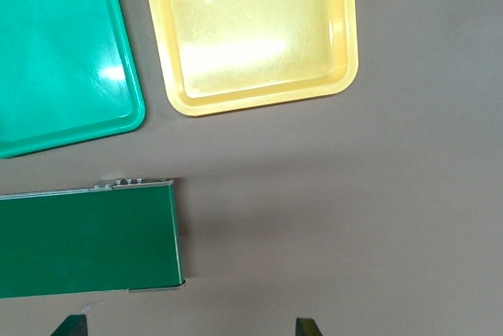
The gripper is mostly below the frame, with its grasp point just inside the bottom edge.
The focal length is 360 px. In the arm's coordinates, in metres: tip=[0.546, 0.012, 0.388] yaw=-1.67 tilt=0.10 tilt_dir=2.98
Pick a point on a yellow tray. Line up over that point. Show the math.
Yellow tray: at (245, 40)
Going straight down, the gripper lands at: (210, 180)
Gap right in the picture ≈ 0.053 m
Gap up in the picture ≈ 0.200 m
Picture right, in the arm's axes = (cos(yaw), sin(yaw)) = (cos(-1.67), sin(-1.67)) = (-0.099, -0.995)
Picture up, in the arm's axes = (-sin(yaw), cos(yaw)) = (0.995, -0.099)
Move = gap right × picture right + gap up × picture up = 0.053 × (-0.099, -0.995) + 0.200 × (0.995, -0.099) = (0.194, -0.073) m
Goal = tip + move = (0.546, 0.012) + (0.194, -0.073) = (0.740, -0.061) m
Distance to move = √(0.194² + (-0.073)²) = 0.207 m
Already lined up (within 0.02 m)? 0.207 ≥ 0.02, so no
